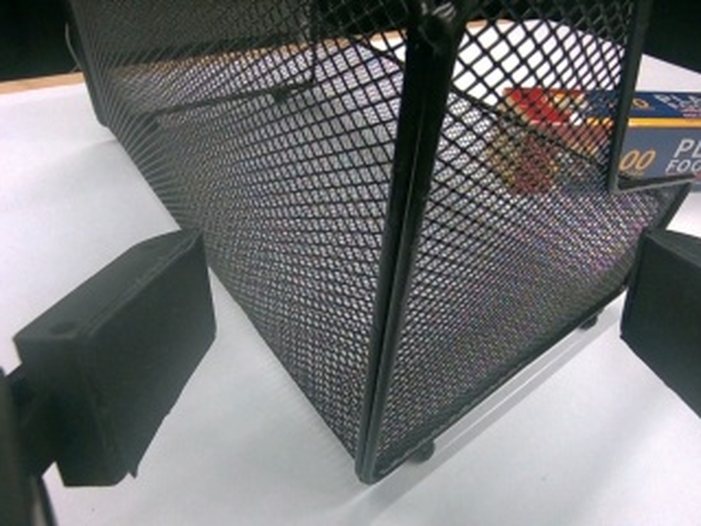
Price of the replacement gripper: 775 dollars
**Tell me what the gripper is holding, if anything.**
Nothing, it isn't holding anything.

**So which is further, pixel (364, 231) or pixel (178, 132)?**
Pixel (178, 132).

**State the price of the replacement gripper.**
775 dollars

**Estimate the camera's range to pixel (292, 215).**
12.8 cm.

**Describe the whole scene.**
A black wire mesh container stands on a white surface, with one of its corners facing the camera. Behind it on the right is a colourful box with blue, orange and red on it. Dark gripper fingers show at the left and right edges of the view.

**I'd like the distance from the camera to the basket at pixel (406, 220).**
8.3 cm.

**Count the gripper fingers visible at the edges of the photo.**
There are two gripper fingers visible.

